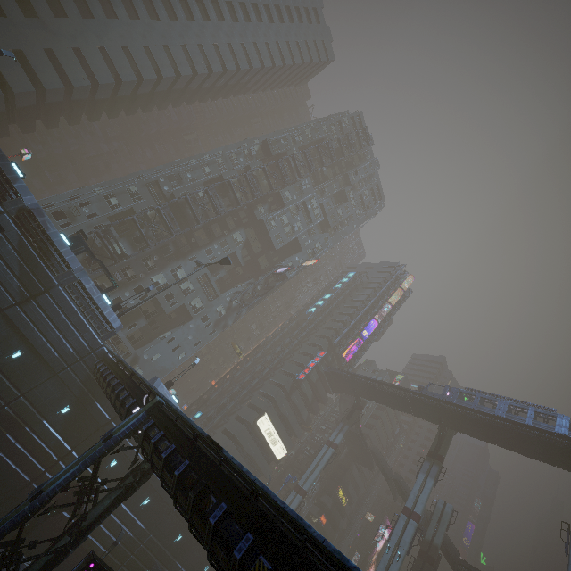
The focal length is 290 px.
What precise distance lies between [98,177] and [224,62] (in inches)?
1486

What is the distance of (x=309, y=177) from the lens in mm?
56781

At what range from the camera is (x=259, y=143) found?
172 feet

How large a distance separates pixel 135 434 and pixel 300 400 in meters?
45.3

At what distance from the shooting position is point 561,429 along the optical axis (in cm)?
3416

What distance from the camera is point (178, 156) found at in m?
74.5

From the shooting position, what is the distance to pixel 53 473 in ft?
73.3

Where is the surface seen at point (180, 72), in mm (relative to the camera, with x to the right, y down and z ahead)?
(-15628, -31722, 42562)

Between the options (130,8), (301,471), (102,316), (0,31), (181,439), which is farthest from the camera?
(301,471)

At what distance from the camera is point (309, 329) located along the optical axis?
63750mm

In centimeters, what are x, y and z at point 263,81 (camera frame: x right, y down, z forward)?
(-461, -4302, 6025)

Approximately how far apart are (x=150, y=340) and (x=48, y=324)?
2232cm

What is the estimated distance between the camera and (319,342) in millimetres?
61625

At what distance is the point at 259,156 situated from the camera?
52.5 metres

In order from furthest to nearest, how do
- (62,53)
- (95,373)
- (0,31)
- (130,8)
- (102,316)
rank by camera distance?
(130,8), (62,53), (0,31), (102,316), (95,373)

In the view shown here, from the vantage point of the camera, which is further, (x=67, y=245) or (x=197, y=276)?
(x=197, y=276)

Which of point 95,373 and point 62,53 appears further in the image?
point 62,53

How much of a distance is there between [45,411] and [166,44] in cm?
4845

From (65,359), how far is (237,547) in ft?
73.8

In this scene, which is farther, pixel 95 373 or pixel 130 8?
pixel 130 8

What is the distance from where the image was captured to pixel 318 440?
66750 millimetres

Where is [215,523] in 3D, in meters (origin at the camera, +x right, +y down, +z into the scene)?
(-1.97, 6.69, 8.03)

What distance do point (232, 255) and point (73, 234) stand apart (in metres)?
23.1
